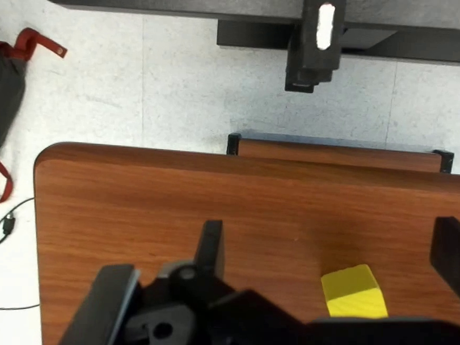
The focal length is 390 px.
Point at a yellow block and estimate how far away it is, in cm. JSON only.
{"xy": [354, 297], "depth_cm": 19.1}
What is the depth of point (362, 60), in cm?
88.6
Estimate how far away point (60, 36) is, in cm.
93.5
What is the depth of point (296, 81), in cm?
25.4
